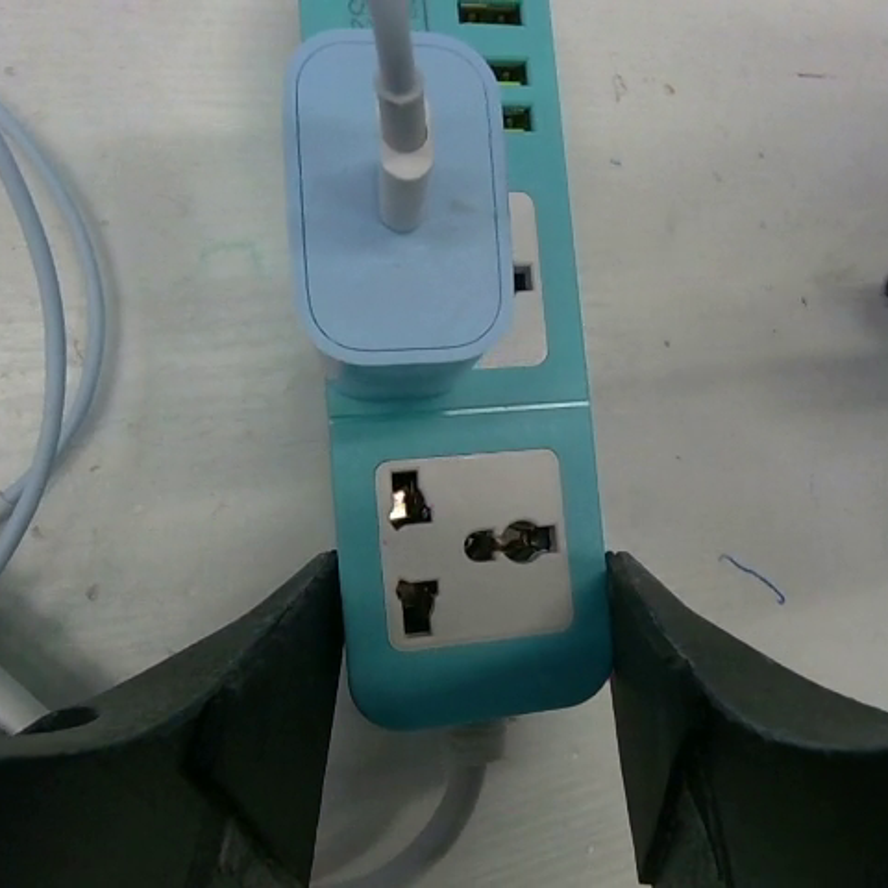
In a NumPy image array indexed as img[row, col] with row 0 at the top, is the row index of the pale blue plug at (402, 287) smaller than that of the teal power strip at (474, 537)?
Answer:
Yes
If the robot collected items in top-down order as shown in the photo, which of the teal power strip at (474, 537) or the pale blue plug at (402, 287) would be collected earlier?
Answer:
The pale blue plug
